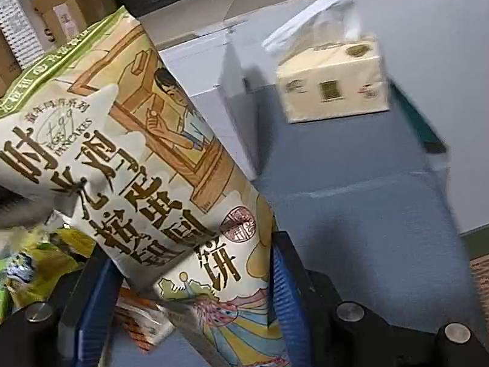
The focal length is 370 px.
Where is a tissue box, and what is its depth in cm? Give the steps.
Position in the image: (327, 82)
Opposite edges: (323, 46), (339, 116)
Size in the image = sqrt((339 - 323)**2 + (116 - 46)**2) = 72 px
True size ~ 8.8 cm
Depth = focal length * true size / size in the image = 370 * 8.8 / 72 = 45.2 cm
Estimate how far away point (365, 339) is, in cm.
6.2
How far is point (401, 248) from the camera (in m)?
0.257
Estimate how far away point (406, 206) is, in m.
0.288
